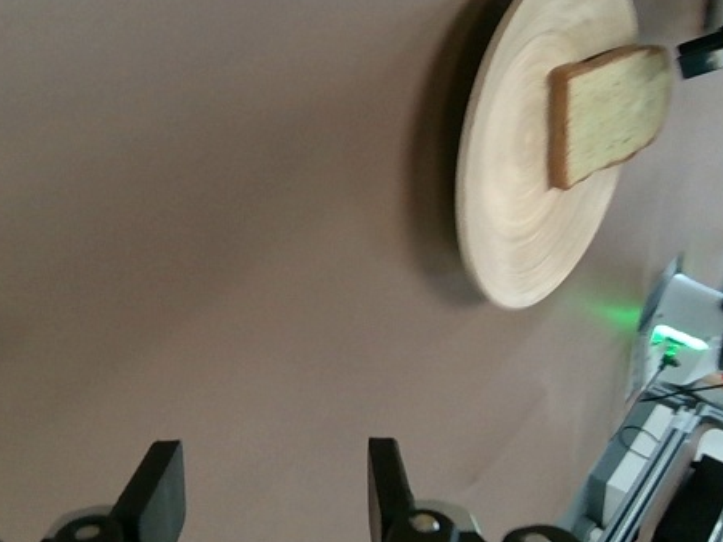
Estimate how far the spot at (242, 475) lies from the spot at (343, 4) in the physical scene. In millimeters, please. Estimated: 307 mm.
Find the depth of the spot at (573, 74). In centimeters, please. 53.7 cm from the camera.
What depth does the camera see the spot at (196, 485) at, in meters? I'd estimate 0.384 m.
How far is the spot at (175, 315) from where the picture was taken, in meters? Maybe 0.333 m.
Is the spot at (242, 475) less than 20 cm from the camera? nope
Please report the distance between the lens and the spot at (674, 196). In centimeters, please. It's 102.7 cm away.
